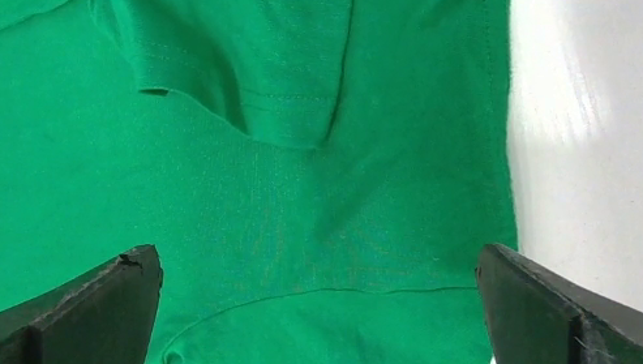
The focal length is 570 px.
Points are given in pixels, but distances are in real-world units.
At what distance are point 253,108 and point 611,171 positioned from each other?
15.1 centimetres

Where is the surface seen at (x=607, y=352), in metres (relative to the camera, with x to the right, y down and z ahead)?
(0.042, 0.025, 0.082)

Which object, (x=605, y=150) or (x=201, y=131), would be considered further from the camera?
(x=201, y=131)

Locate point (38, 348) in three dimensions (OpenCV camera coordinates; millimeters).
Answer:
(-44, 26, 86)

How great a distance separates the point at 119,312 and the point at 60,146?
0.796ft

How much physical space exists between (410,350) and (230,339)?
0.096 meters

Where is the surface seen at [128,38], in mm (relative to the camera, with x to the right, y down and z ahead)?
(-94, -69, 273)

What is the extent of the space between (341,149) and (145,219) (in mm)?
124

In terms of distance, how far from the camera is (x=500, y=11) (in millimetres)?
211

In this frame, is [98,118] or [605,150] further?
[98,118]

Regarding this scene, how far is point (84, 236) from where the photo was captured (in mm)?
329

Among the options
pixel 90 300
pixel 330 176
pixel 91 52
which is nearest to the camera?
pixel 90 300

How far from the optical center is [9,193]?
355 millimetres

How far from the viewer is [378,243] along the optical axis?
0.241m

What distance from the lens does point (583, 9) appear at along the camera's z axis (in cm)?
20.0

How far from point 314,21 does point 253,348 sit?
0.158m

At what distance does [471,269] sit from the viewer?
0.223 meters

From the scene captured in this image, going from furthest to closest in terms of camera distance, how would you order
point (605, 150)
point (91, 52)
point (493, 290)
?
point (91, 52) > point (605, 150) > point (493, 290)

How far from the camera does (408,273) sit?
0.236m

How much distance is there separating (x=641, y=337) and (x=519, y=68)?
0.480 ft

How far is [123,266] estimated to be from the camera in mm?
123

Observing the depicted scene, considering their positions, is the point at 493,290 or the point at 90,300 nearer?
the point at 90,300

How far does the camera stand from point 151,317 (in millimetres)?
142
